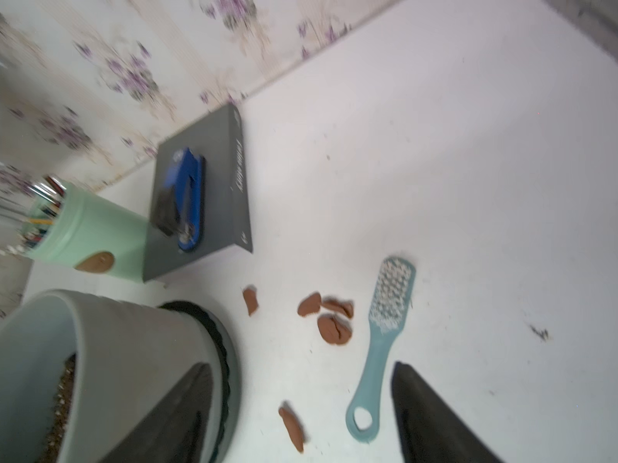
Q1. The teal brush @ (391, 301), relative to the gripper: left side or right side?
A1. right

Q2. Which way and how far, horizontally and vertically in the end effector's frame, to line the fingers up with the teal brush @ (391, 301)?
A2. right: 9.5 centimetres, down: 8.7 centimetres

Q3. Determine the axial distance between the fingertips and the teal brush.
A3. 14.2 centimetres

